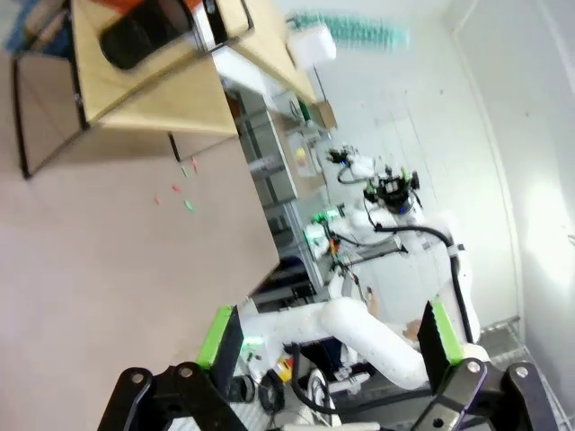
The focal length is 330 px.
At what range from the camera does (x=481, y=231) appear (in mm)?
3294

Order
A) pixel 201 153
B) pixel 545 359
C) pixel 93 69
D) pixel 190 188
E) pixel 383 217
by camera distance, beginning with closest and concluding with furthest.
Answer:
pixel 93 69, pixel 190 188, pixel 201 153, pixel 383 217, pixel 545 359

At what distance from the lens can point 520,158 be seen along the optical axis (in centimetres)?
265.4

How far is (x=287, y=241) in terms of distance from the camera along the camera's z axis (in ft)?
8.093

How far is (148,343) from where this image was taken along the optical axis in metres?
0.477

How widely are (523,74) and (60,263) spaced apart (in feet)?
10.918

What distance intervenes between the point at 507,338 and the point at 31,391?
4733 millimetres

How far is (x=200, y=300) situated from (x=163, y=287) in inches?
4.46

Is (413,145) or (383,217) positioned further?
(413,145)

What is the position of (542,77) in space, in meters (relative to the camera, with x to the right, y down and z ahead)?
(2.148, -1.204, 1.922)

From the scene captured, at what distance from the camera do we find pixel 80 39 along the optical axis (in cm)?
28.5

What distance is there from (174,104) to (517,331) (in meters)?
4.602

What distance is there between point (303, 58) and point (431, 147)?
3256 millimetres

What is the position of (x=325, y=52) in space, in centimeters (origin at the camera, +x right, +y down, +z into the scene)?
(6.1, -27.0, 47.1)

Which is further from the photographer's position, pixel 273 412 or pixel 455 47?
pixel 455 47

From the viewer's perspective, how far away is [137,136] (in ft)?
1.971

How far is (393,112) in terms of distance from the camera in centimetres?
332.9

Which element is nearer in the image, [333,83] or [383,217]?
[383,217]

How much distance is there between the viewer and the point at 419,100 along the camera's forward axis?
322.9cm

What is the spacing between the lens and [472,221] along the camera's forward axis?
3303 millimetres

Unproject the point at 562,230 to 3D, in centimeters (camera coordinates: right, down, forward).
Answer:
(254.3, 9.4, 221.3)

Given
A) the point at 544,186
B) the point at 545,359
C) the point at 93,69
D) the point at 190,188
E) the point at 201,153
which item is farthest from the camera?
the point at 545,359

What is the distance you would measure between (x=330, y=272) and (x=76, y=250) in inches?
84.16
